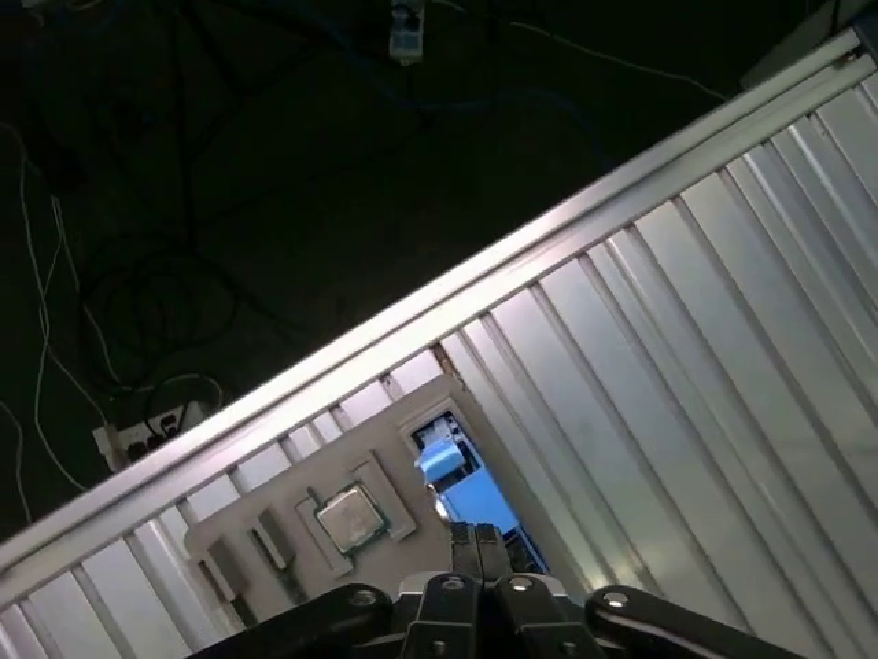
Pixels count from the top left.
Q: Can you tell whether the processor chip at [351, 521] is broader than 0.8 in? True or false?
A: True
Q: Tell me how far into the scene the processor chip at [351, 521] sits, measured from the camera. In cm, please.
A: Relative to the camera, the processor chip at [351, 521] sits at a depth of 33.9 cm.
